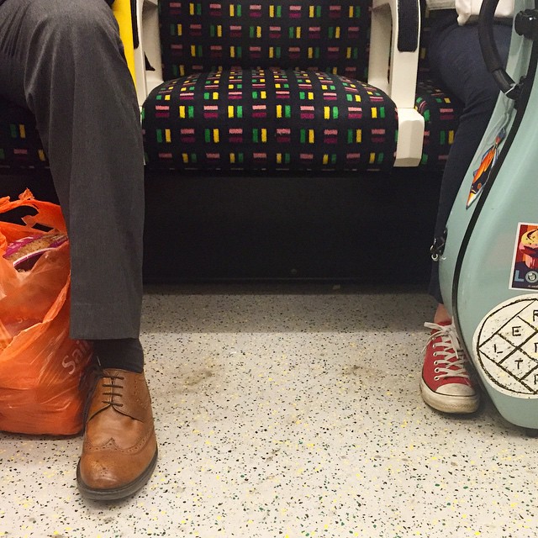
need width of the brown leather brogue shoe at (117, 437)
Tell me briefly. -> Roughly 11 cm.
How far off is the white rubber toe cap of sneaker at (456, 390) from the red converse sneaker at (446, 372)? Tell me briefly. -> ~4 cm
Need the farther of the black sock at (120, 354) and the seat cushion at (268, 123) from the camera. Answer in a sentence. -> The seat cushion is the more distant one.
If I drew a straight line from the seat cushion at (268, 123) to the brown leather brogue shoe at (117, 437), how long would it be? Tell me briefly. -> 62 cm
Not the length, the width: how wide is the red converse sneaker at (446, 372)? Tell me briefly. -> Probably around 8 cm.
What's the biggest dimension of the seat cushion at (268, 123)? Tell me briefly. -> 46 cm, roughly.
